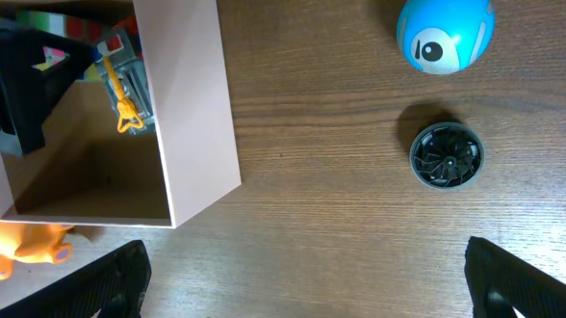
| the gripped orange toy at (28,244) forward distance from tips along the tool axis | 18.9 cm |
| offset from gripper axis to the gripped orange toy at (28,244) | 29.8 cm to the left; 17.0 cm down |
